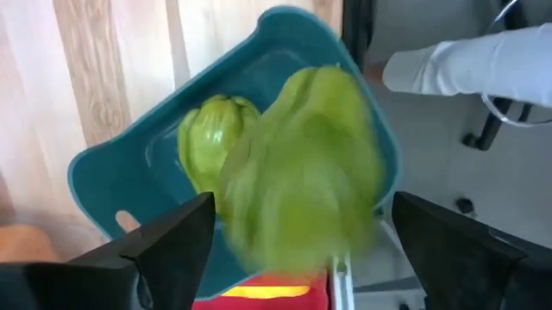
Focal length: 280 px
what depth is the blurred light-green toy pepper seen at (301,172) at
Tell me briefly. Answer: 10.4 cm.
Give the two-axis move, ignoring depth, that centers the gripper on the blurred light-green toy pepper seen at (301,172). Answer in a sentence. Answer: The offset is 0.2 cm to the left and 1.5 cm up.
